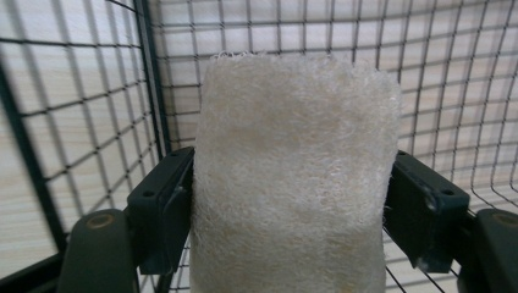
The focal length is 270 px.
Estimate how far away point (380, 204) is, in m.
0.074
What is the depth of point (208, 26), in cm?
11.9
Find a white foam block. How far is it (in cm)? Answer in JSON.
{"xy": [297, 134], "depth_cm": 6.7}
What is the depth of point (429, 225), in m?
0.069
